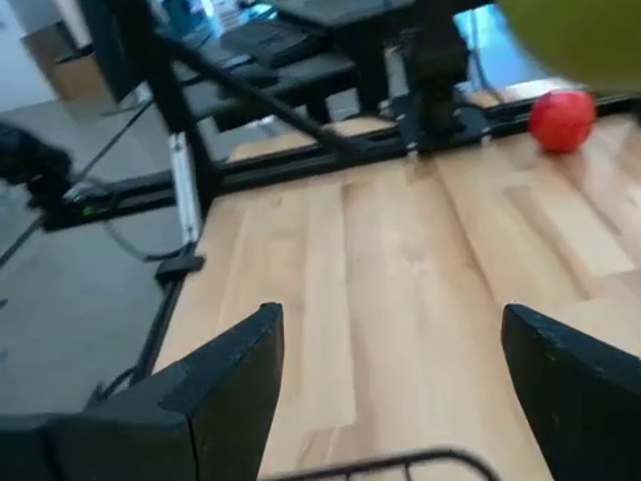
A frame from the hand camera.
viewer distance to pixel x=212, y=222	0.641 m
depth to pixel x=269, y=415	0.093 m
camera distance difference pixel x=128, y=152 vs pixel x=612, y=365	3.503 m
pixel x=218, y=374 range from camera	0.070 m
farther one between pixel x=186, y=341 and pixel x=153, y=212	pixel x=153, y=212
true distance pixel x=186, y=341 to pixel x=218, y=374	0.416 m
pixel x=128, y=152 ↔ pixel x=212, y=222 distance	3.276 m
